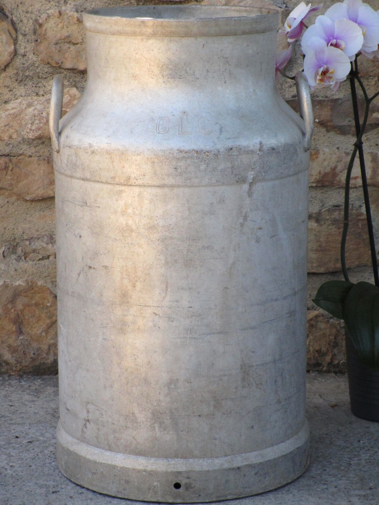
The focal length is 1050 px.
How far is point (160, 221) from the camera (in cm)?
134.6
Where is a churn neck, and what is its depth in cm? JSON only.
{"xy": [180, 46], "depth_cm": 133.8}
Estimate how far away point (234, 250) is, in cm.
136.2
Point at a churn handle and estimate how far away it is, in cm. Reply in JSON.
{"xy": [304, 107], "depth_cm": 140.4}
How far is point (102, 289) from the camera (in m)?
1.390
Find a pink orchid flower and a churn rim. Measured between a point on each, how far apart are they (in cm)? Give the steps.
Pink orchid flower: at (334, 35), depth ≈ 143.8 cm
Churn rim: at (181, 20), depth ≈ 131.8 cm
Difference in the image plane ≈ 21.0 cm
Depth difference = 143.8 − 131.8 = 12.0 cm
Straight-line distance = √(difference in the image plane² + depth difference²) = √(21.0² + 12.0²) = 24.2 cm
